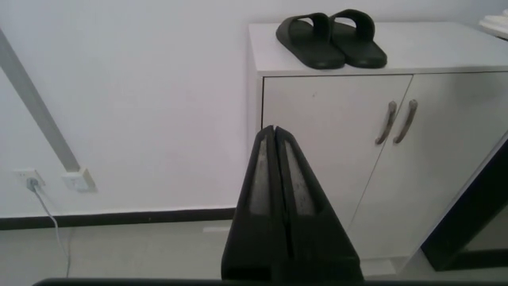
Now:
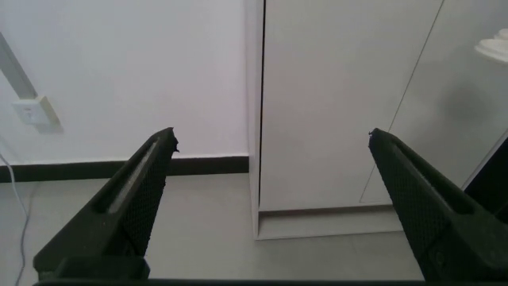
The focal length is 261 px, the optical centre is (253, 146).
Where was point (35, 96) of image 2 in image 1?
[78, 169]
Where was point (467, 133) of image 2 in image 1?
[411, 221]
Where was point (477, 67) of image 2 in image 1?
[413, 187]
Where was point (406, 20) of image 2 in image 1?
[361, 168]
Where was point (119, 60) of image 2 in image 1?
[147, 146]
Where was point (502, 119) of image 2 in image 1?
[436, 213]
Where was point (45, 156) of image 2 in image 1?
[81, 208]
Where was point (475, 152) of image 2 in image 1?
[419, 230]
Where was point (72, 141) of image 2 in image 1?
[104, 198]
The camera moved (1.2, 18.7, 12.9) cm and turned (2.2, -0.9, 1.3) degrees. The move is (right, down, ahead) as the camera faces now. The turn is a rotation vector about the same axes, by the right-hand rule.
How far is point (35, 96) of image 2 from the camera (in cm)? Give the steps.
In image 1: (78, 169)
Lens distortion: small
Corrected for the turn = (78, 169) rotated by (-2.2, 0.9, -1.3) degrees = (84, 183)
Shift in y = 183 - 96 = 87 px
Pixels from centre = 183 - 146 = 37 px
Depth = (focal length · move down - pixels from centre · move ahead) / shift = (261 · 18.7 - 37 · 12.9) / 87 = (4880.7 - 477.3) / 87 = 4403.4 / 87 = 50.6 cm
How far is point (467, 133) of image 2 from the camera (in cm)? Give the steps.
In image 1: (411, 221)
Lens distortion: small
Corrected for the turn = (411, 221) rotated by (-2.2, 0.9, -1.3) degrees = (420, 229)
Shift in y = 229 - 133 = 96 px
Pixels from centre = 229 - 146 = 83 px
Depth = (focal length · move down - pixels from centre · move ahead) / shift = (261 · 18.7 - 83 · 12.9) / 96 = (4880.7 - 1070.7) / 96 = 3810 / 96 = 39.7 cm
